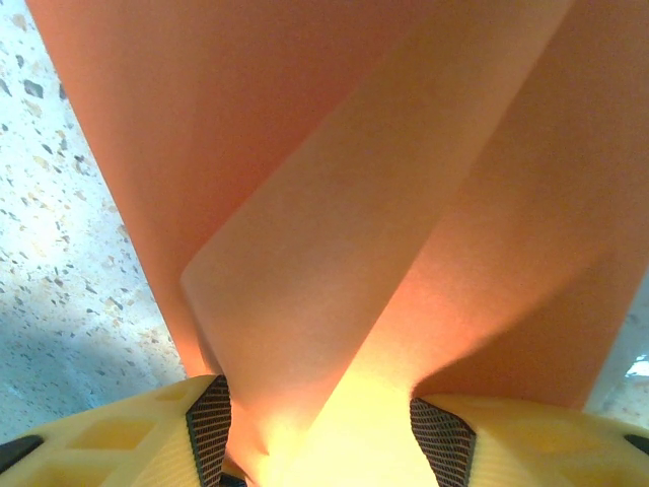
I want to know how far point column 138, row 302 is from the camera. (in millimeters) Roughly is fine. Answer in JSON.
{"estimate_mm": 105}
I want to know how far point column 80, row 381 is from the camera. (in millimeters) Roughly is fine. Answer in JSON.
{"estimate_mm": 148}
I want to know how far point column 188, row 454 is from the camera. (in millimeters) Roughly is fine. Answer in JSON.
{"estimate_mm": 69}
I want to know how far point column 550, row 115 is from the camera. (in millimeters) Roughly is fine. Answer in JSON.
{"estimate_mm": 53}
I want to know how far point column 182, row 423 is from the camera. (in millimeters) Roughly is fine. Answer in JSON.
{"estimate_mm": 68}
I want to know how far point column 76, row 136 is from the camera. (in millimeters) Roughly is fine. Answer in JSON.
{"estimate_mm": 80}
